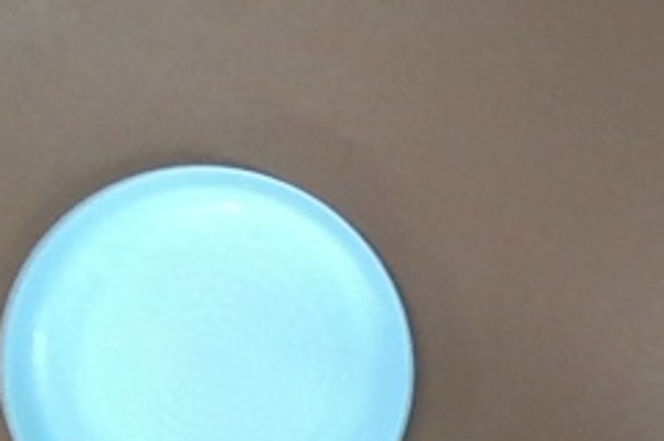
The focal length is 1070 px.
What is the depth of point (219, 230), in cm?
49.0
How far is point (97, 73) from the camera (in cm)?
48.0
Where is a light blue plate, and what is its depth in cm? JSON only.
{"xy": [202, 348], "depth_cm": 50.0}
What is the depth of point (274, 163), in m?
0.492
